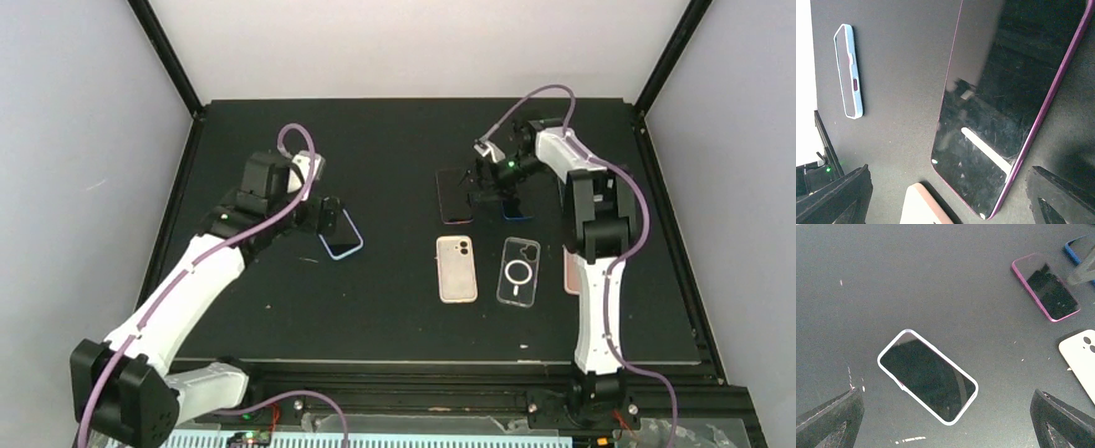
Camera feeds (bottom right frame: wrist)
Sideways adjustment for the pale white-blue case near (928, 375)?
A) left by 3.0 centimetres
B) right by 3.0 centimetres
A
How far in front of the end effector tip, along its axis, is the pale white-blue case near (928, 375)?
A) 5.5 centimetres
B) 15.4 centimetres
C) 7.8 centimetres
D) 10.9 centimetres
B
